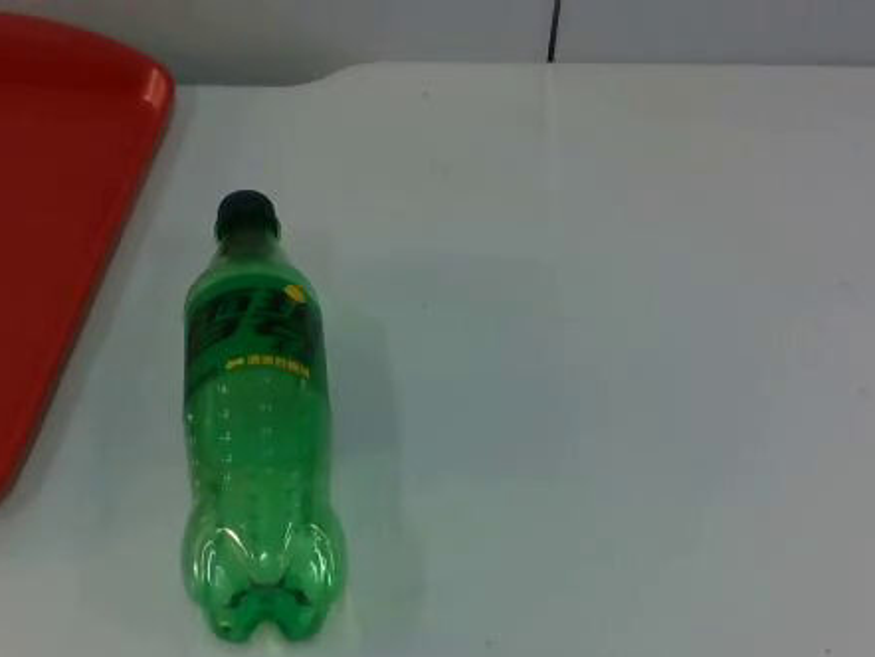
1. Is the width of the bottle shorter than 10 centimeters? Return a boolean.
True
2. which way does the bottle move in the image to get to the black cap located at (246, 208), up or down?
Up.
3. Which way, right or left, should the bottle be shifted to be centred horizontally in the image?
Right.
